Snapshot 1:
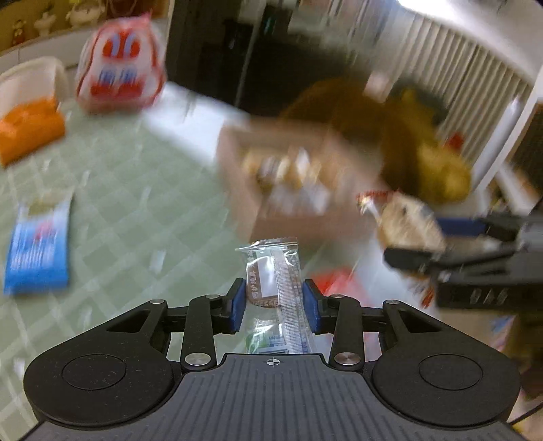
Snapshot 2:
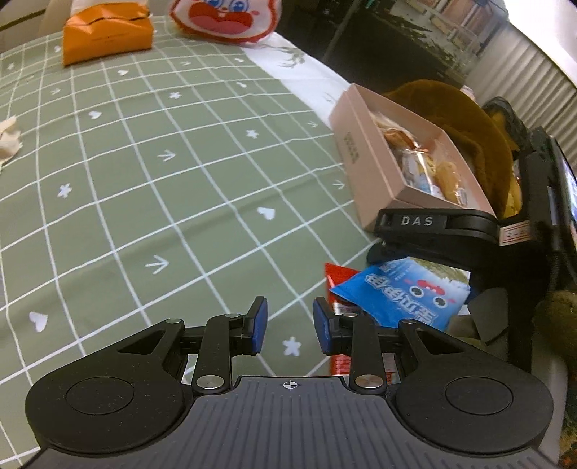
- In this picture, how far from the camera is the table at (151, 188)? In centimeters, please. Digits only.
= 19.7
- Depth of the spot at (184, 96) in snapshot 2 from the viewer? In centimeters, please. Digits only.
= 27.5
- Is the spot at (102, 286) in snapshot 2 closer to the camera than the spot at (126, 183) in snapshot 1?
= yes
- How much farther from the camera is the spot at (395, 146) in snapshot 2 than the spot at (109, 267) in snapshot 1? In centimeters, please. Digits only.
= 8.5
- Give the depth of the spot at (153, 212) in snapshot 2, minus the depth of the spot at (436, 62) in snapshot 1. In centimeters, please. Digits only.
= -276.4
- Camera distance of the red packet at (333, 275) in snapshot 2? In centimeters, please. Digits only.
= 21.5
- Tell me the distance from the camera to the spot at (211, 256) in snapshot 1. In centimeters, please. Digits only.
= 26.7
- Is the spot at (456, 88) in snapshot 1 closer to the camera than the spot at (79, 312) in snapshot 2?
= no
